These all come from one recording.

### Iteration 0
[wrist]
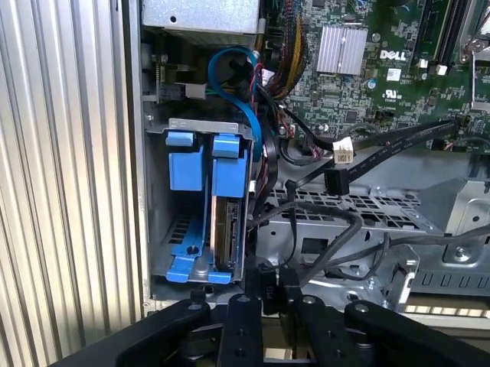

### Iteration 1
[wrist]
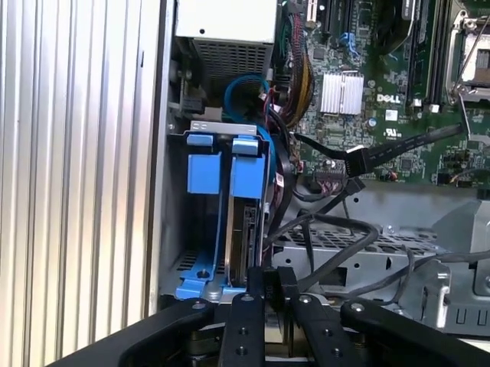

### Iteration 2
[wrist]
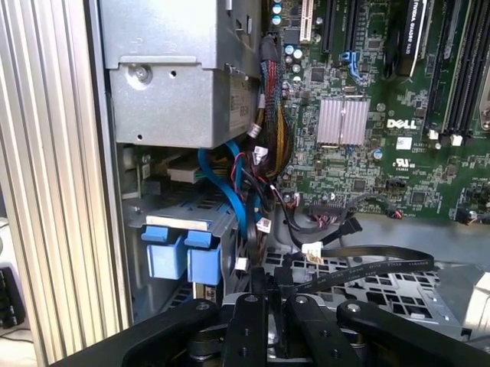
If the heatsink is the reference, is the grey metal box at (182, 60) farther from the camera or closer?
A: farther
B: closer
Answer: B
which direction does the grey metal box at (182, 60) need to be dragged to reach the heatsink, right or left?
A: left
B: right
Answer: B
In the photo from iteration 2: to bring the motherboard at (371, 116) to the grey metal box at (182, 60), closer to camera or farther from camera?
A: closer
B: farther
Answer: A
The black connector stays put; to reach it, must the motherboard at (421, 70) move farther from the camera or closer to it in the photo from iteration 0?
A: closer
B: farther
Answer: A
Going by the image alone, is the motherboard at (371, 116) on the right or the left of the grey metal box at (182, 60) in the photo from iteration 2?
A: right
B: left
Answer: A
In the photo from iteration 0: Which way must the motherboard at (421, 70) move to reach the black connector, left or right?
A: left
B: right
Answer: A
